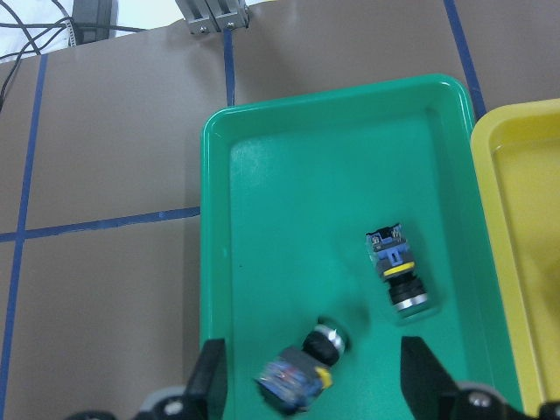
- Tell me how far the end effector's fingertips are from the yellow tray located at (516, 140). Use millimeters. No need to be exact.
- 307 mm
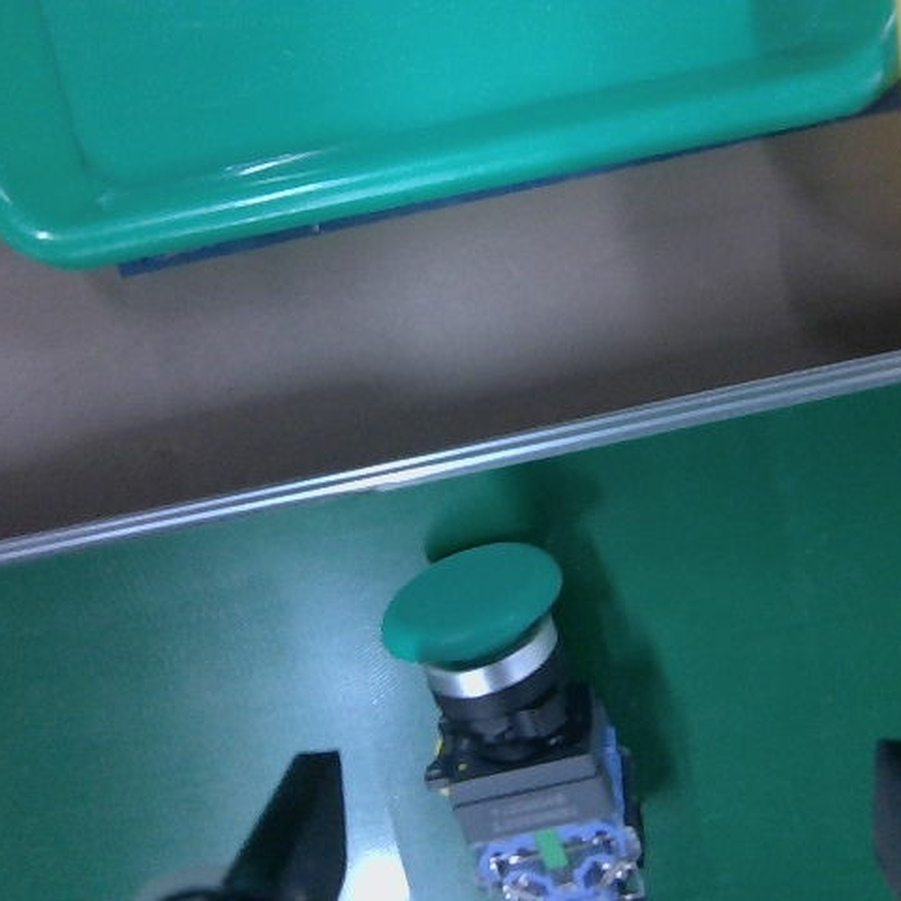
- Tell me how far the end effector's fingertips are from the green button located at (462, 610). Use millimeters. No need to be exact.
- 44 mm
